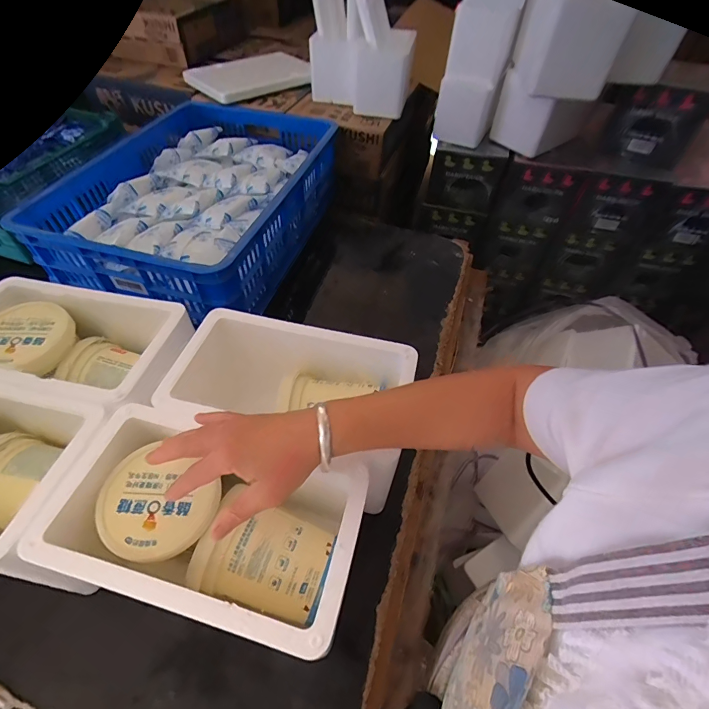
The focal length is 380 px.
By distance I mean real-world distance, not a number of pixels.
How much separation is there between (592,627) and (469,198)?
1.032 metres

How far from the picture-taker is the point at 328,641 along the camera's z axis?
304 millimetres

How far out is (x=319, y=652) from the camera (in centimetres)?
29.9

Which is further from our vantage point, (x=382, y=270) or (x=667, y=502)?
(x=382, y=270)

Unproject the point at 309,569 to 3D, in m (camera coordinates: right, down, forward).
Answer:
(-0.046, 0.221, 0.397)

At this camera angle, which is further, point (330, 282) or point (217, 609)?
point (330, 282)

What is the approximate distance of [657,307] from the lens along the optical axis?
1114 mm

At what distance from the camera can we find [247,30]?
130.2cm

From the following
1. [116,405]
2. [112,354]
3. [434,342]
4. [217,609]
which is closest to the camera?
[217,609]

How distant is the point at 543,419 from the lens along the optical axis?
294 mm

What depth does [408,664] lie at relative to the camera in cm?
54.4

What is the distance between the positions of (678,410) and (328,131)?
3.008ft

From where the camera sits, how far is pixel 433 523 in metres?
0.694

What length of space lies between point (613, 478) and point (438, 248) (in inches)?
28.68

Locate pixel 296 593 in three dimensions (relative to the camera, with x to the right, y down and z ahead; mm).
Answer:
(-59, 241, 389)

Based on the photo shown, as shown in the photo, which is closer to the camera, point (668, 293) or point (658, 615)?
point (658, 615)

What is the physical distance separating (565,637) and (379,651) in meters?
0.326

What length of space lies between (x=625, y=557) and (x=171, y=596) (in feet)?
1.073

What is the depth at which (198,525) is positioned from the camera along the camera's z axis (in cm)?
38.5

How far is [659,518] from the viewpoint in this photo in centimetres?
19.6

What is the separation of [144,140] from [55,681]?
0.966 meters

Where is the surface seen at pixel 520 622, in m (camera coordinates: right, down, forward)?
(0.100, 0.161, 0.234)

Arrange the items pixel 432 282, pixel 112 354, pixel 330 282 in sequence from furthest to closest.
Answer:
pixel 432 282
pixel 330 282
pixel 112 354
